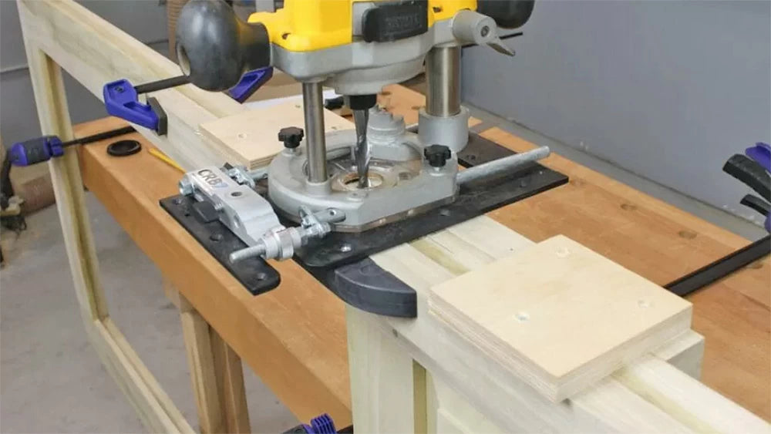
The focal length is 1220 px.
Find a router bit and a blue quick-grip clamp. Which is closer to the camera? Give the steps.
Router bit: at (361, 133), depth ≈ 103.6 cm
Blue quick-grip clamp: at (132, 106), depth ≈ 137.6 cm
Compare the depths: 103.6 < 137.6
Answer: router bit
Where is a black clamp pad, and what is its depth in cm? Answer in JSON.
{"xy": [369, 288], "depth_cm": 95.5}
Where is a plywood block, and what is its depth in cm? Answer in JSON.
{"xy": [560, 314], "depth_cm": 88.5}
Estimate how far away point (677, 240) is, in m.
1.46
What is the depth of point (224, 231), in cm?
103.3
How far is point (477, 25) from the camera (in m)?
1.00
